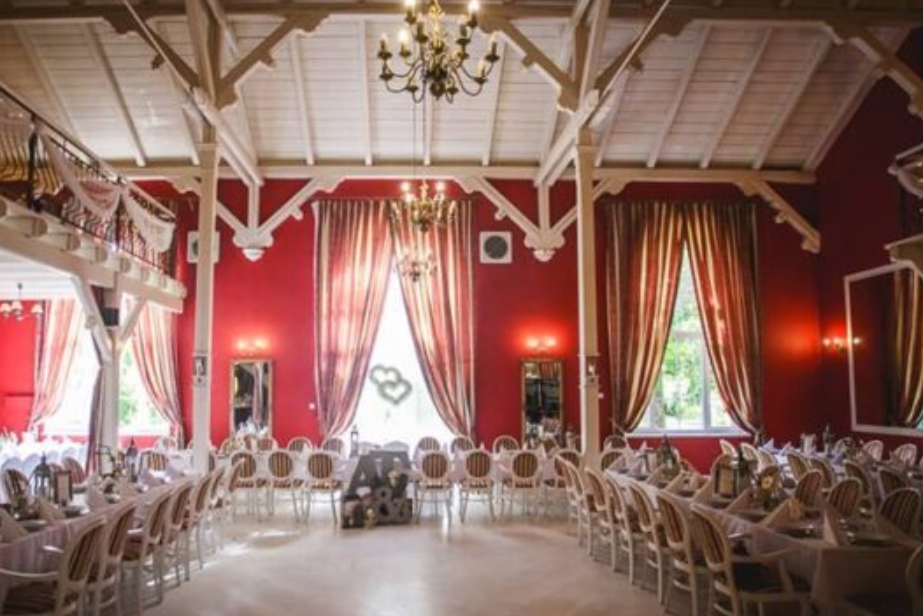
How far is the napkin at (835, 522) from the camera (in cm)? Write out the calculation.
Opposite edges: (824, 503), (847, 546)
Physical size ≈ 31.6 cm
Size in pixels = √((847 − 824)² + (546 − 503)²) = 49 px
Focal length ≈ 640 px
Depth = focal length × physical size ÷ size in pixels = 640 × 31.6 ÷ 49 = 412.7 cm
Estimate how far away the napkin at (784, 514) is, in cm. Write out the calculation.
Opposite edges: (763, 527), (795, 498)
Physical size ≈ 31.2 cm
Size in pixels = √((795 − 763)² + (527 − 498)²) = 43 px
Depth = focal length × physical size ÷ size in pixels = 640 × 31.2 ÷ 43 = 464.4 cm
